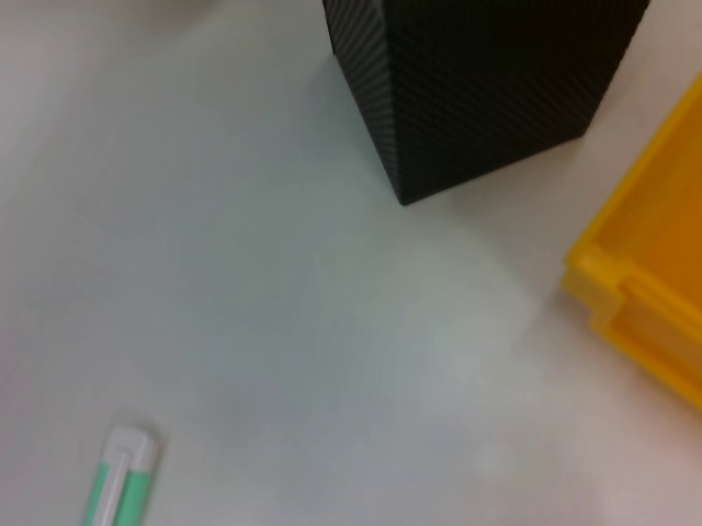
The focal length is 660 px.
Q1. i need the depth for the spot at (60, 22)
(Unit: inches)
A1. ~10.9 inches

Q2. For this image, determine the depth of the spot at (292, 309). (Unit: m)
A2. ~0.230 meters

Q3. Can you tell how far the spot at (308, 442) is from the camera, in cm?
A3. ~21.6 centimeters

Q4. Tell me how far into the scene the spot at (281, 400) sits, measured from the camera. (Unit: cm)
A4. ~22.1 centimeters

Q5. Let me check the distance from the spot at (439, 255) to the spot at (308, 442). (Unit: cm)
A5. ~7.7 centimeters

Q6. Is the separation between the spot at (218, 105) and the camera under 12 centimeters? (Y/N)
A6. N

